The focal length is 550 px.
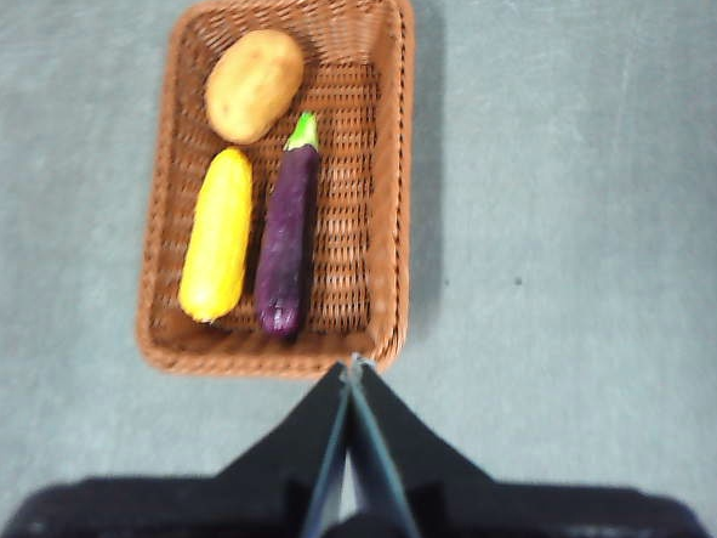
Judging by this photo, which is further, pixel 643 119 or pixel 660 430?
pixel 643 119

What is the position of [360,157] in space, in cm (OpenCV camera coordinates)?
(0.2, -9.0, 43.9)

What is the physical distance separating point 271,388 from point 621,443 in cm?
25.3

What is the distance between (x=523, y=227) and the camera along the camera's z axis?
41.7cm

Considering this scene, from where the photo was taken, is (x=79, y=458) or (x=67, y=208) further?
(x=67, y=208)

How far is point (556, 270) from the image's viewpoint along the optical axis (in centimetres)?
40.6

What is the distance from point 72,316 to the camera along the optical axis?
18.33 inches

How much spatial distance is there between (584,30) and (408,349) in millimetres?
290

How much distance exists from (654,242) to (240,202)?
0.304m

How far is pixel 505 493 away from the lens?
57 millimetres

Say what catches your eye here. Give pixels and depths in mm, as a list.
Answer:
- purple eggplant [284, 233]: 393 mm
- yellow corn cob [216, 233]: 399 mm
- brown woven basket [377, 160]: 418 mm
- brown potato [252, 84]: 404 mm

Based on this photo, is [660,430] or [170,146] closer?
[660,430]

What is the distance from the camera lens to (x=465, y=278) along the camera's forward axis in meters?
0.417

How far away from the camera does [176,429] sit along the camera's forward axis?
0.431 m

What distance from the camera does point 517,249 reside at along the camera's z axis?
16.30 inches

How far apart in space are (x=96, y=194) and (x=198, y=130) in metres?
0.124

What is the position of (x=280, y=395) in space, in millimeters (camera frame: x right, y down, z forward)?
(-60, 97, 421)

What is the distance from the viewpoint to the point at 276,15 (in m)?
0.426
